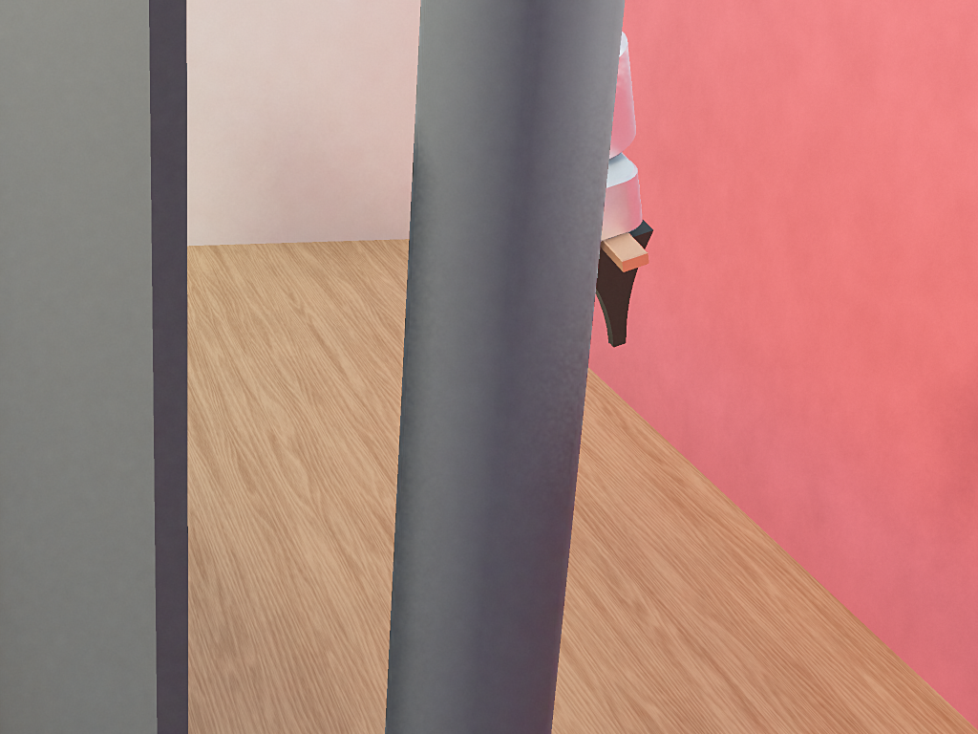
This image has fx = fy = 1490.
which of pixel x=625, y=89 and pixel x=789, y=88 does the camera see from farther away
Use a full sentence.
Between pixel x=789, y=88 and pixel x=625, y=89, the one that lies farther from the camera is pixel x=789, y=88.
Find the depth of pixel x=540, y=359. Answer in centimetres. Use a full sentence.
The range from the camera to pixel x=540, y=359 is 33.2 centimetres.
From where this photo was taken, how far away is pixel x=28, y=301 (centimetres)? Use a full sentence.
The image puts pixel x=28, y=301 at a depth of 45.5 centimetres.
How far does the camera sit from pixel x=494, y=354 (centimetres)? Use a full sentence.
Pixel x=494, y=354 lies at roughly 33.0 centimetres from the camera.
